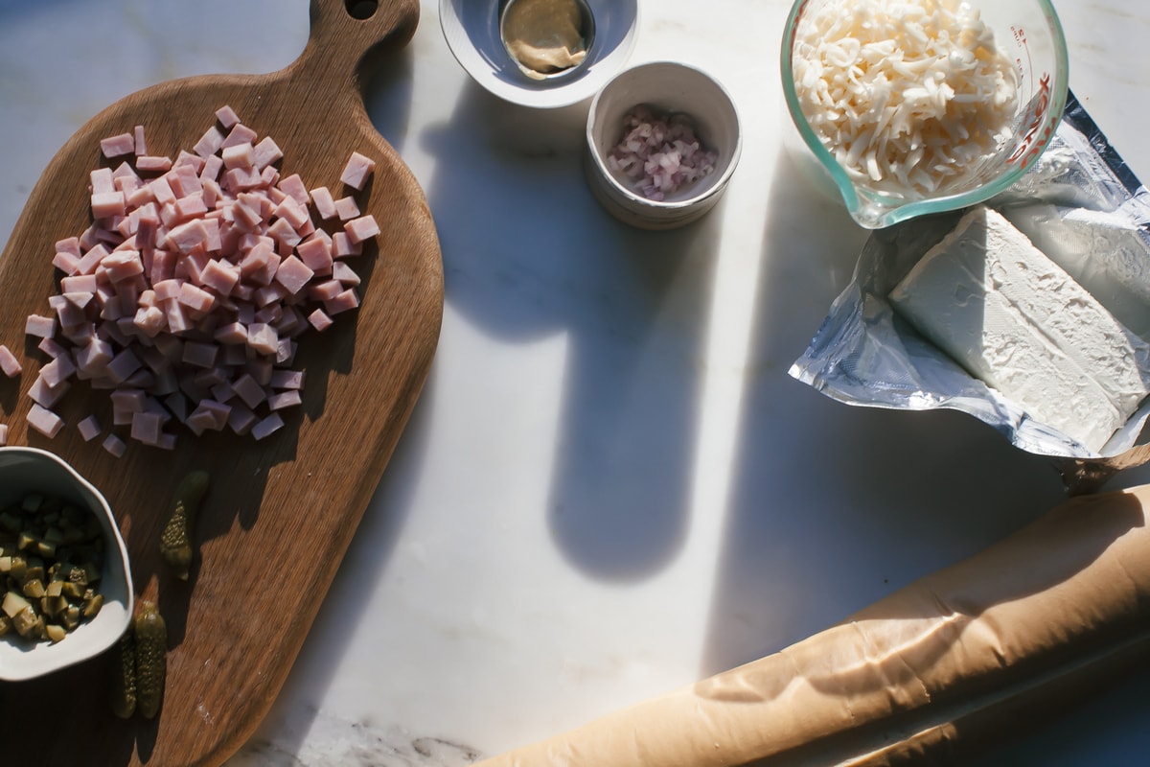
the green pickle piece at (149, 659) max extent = 4.0cm
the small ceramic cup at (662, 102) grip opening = 5.7cm
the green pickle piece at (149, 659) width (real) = 1.1cm
